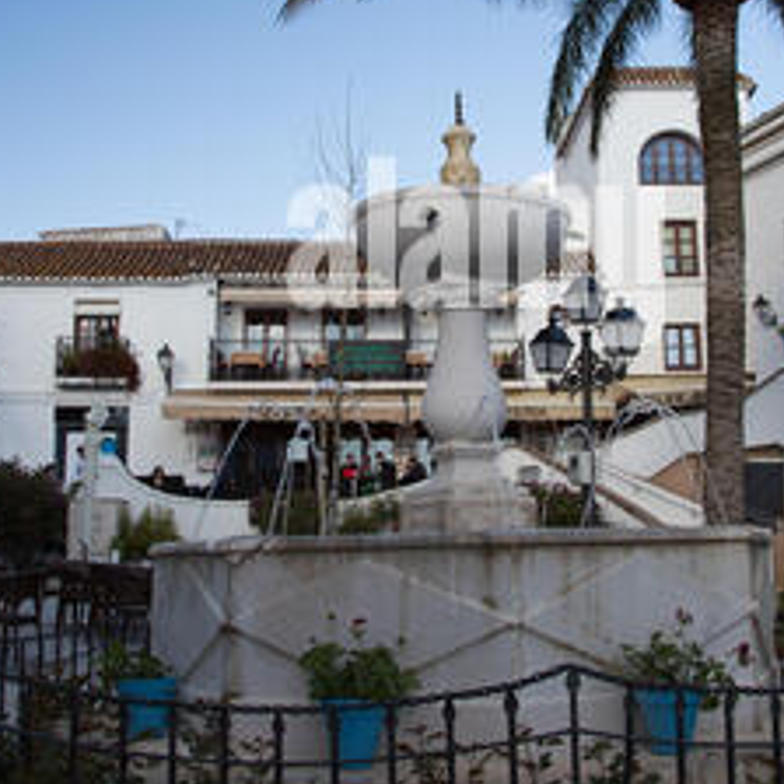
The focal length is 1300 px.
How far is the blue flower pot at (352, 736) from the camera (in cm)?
491.8
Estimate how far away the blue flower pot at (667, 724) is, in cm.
500.0
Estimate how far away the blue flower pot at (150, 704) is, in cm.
574.2
